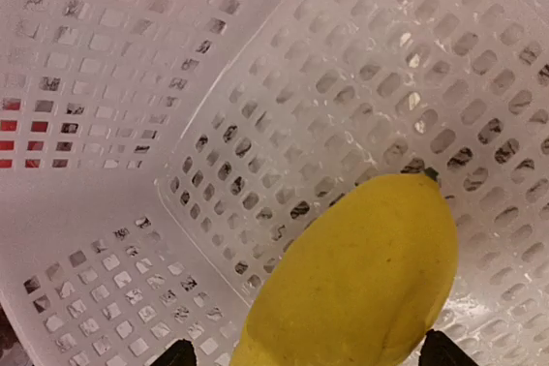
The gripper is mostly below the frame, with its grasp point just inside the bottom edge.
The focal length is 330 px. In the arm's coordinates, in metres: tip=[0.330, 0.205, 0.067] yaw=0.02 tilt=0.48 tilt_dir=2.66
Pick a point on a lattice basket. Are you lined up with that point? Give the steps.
Lattice basket: at (195, 105)
Spot straight below the gripper: (305, 357)
Offset right in the picture ~ -0.080 m
Offset up in the picture ~ 0.078 m
Picture right, in the arm's axes = (cos(yaw), sin(yaw)) = (cos(0.02), sin(0.02)) = (1.000, 0.020)
Picture up, in the arm's axes = (-sin(yaw), cos(yaw)) = (-0.020, 1.000)
Move = offset right * picture right + offset up * picture up = -0.080 * (1.000, 0.020) + 0.078 * (-0.020, 1.000) = (-0.082, 0.076) m
Target = tip + move = (0.330, 0.205) + (-0.082, 0.076) = (0.248, 0.281) m
Distance to move = sqrt((-0.082)**2 + 0.076**2) = 0.112 m
Lined up (within 0.02 m)? 0.112 >= 0.02, so no
